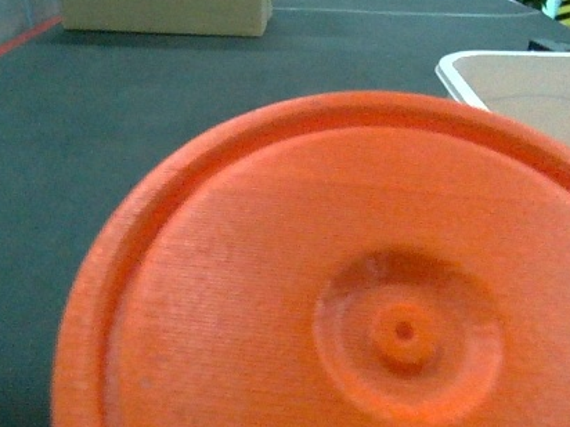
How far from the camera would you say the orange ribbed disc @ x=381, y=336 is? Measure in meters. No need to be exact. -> 0.07 meters.
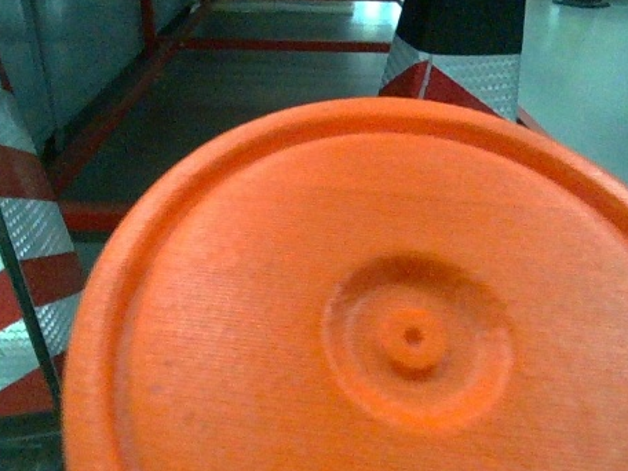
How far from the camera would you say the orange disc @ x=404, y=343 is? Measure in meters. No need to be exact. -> 0.07 meters.
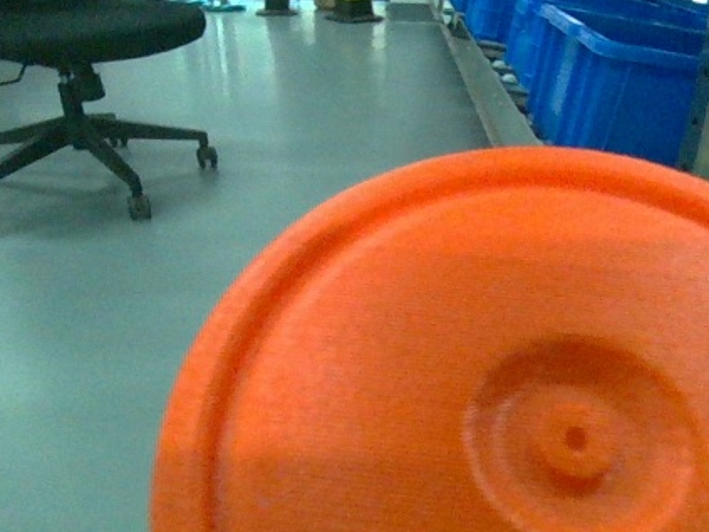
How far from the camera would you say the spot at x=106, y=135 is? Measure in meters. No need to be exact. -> 1.87 meters.
